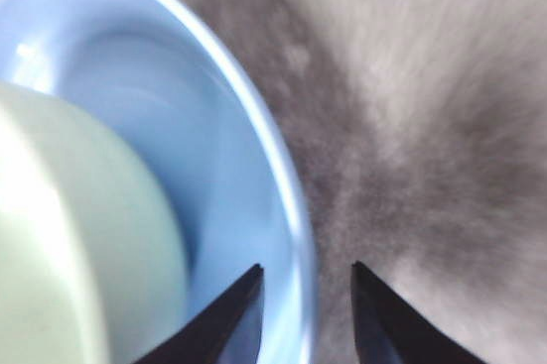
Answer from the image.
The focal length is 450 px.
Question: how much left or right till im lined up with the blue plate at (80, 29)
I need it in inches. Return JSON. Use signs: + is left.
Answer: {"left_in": 3.4}

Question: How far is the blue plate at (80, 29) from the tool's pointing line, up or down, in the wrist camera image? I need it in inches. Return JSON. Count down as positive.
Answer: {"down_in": -2.4}

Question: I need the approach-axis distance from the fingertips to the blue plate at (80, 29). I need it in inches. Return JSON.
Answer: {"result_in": 3.0}

